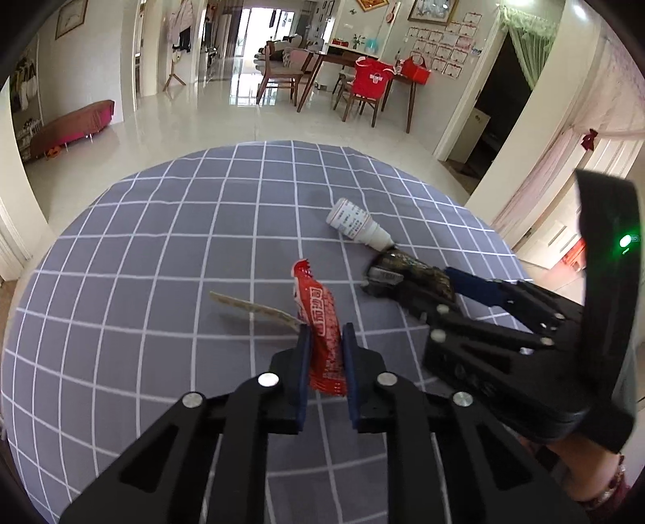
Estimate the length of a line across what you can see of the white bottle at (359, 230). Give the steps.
Real span ≈ 2.3 cm
Endpoints: (353, 241), (370, 214)
Span in pixels = √((370 − 353)² + (241 − 214)²) = 32 px
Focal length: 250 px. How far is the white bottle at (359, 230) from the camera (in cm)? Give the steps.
Depth = focal length × real span / span in pixels = 250 × 2.3 / 32 = 18.0 cm
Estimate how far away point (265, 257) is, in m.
0.16
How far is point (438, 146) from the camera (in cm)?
226.2
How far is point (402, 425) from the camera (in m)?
0.06
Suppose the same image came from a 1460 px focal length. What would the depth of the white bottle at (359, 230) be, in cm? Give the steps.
Depth = focal length × real span / span in pixels = 1460 × 2.3 / 32 = 104.9 cm
